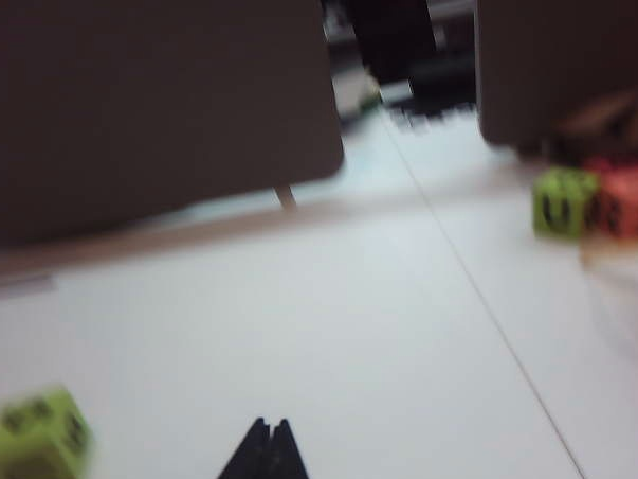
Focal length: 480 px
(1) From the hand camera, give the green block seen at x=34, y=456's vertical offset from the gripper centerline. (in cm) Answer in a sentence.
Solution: I'd say 21 cm down.
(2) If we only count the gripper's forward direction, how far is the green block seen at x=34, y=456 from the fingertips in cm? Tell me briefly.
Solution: Estimated 14 cm.
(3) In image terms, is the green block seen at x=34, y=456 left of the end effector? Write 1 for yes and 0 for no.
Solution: 1
